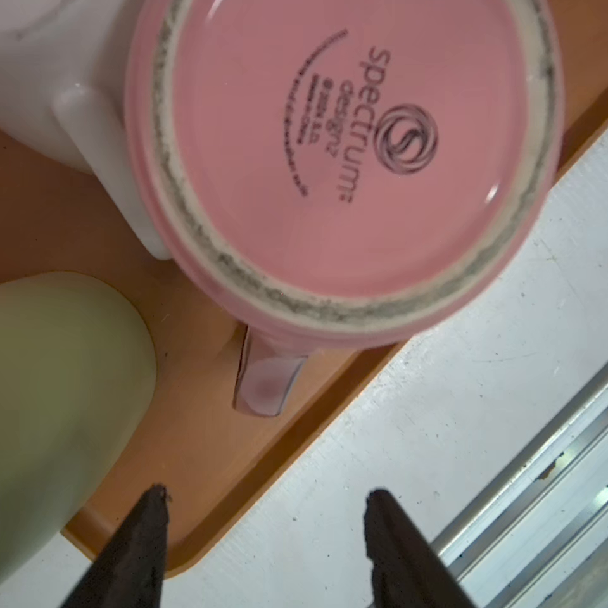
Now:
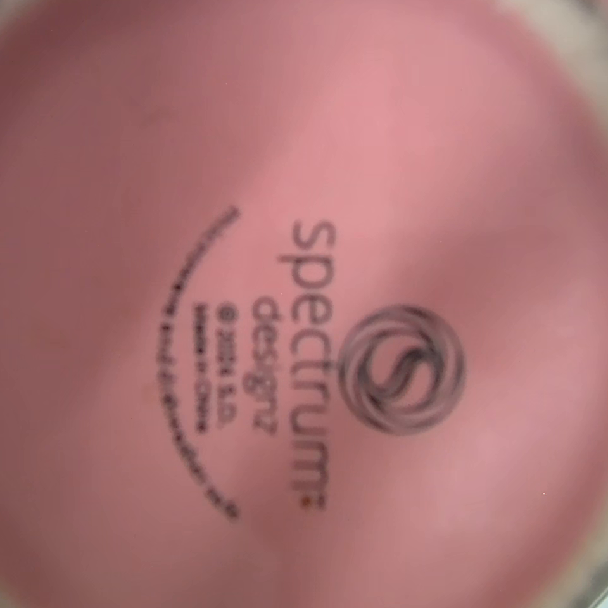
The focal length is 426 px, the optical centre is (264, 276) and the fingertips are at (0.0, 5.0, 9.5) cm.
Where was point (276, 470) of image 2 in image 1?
[331, 176]
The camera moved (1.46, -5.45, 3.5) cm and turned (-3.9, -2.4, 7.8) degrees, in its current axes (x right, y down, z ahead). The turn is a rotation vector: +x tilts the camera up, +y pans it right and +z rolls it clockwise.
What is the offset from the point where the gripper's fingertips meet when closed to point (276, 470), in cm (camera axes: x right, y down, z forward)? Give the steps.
In image 1: (331, 176)
Lens distortion: small
Corrected for the turn = (331, 176) rotated by (3.9, 2.4, -7.8) degrees = (334, 134)
Parallax in y = 134 - 470 = -336 px
Pixels from centre = 134 - 276 = -142 px
Depth = (focal length * move down - pixels from centre * move ahead) / parallax = (426 * (-5.45) - (-142) * 3.5) / (-336) = (-2321.7 - (-497)) / (-336) = -1824.7 / (-336) = 5.4 cm
Right of the camera ~ 0.1 cm
Down from the camera ~ 2.3 cm
Offset = (right, down, depth) - fingertips = (0.1, 2.3, 5.4) - (0.0, 5.0, 9.5) = (0.1, -2.7, -4.1) cm
Would closing now pinch that exact spot? no
